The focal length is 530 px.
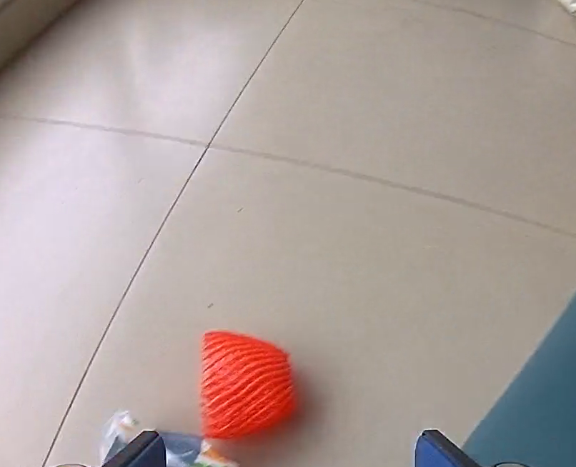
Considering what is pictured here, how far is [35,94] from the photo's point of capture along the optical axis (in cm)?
79.8

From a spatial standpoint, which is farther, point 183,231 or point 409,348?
point 183,231

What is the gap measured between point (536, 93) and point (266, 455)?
73.9cm

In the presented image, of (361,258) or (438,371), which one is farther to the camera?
(361,258)

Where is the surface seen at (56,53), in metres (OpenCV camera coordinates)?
(-0.418, -0.342, 0.880)

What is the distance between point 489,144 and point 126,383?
1.887 feet

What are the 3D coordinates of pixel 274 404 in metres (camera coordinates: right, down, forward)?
(-0.011, 0.144, 0.437)

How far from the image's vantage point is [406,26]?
948 millimetres

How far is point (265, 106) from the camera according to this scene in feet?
2.504

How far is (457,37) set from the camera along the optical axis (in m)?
0.934

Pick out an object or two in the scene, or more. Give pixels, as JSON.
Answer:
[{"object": "orange foam net", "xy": [246, 385]}]

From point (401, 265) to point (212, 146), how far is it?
0.294 metres

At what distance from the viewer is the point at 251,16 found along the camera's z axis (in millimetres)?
952

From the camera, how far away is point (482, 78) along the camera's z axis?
84.6 cm

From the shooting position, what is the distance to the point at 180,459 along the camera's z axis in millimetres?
389

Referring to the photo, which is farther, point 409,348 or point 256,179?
point 256,179

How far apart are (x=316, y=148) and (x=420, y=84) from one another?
0.241 metres

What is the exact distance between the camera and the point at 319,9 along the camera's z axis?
3.205ft
